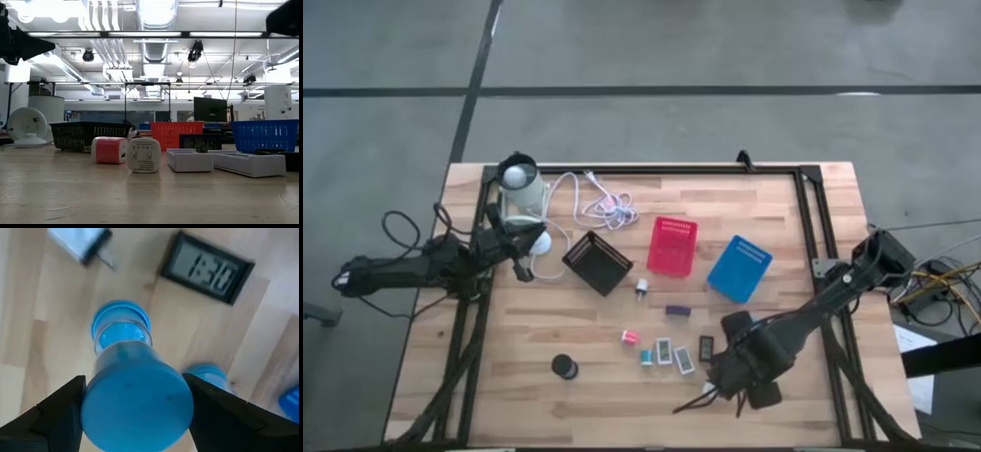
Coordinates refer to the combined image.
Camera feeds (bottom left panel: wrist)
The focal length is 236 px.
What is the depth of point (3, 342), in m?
0.201
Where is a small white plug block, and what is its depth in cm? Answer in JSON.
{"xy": [79, 235], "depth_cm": 15.1}
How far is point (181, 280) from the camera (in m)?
0.177
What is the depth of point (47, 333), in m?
0.199
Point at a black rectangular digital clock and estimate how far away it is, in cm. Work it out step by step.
Position in the image: (206, 268)
Edge pixels: (196, 290), (215, 247)
Apparent size = sqrt((215 - 196)^2 + (290 - 247)^2) = 47 px
Actual size: about 3.3 cm
Depth = focal length * actual size / apparent size = 236 * 3.3 / 47 = 16.6 cm
